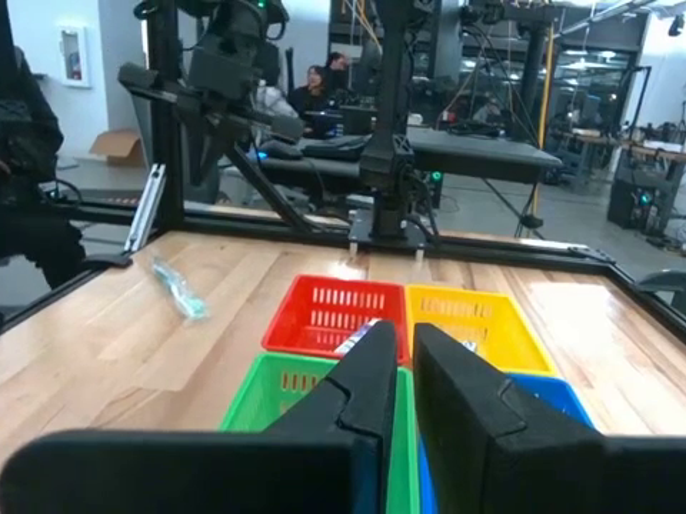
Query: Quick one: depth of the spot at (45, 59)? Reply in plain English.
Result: In camera coordinates, the spot at (45, 59) has a depth of 175.1 inches.
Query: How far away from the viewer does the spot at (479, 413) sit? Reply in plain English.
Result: The spot at (479, 413) is at a depth of 2.5 inches.
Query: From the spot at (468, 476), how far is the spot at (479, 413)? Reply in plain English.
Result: Taking depth into account, the spot at (468, 476) and the spot at (479, 413) are 0.5 inches apart.
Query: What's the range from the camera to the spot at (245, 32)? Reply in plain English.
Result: The spot at (245, 32) is at a depth of 18.5 inches.
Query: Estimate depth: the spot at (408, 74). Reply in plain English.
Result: The distance between the camera and the spot at (408, 74) comes out to 26.8 inches.
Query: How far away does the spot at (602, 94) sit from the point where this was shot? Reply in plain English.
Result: From the look of it, the spot at (602, 94) is 175.1 inches from the camera.
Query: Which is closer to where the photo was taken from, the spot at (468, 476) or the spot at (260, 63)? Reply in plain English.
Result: The spot at (468, 476) and the spot at (260, 63) differ in depth, and the closer of them is the spot at (468, 476).
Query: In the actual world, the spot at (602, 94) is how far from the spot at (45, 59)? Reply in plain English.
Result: A straight line from the spot at (602, 94) to the spot at (45, 59) would be 210.7 inches long.
